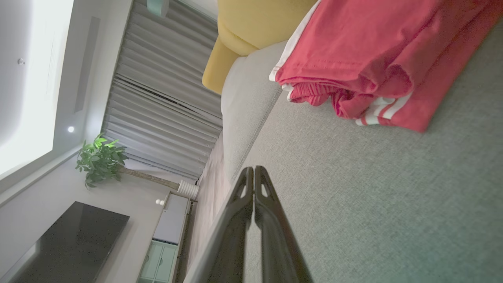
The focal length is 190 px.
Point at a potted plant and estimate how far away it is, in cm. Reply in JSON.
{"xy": [102, 157], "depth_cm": 300.1}
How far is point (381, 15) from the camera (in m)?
0.126
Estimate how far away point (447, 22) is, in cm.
11.0
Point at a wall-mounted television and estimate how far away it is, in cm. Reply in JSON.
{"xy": [65, 258], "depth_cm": 189.7}
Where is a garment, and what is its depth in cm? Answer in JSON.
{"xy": [366, 63], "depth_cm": 12.2}
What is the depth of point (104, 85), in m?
3.276
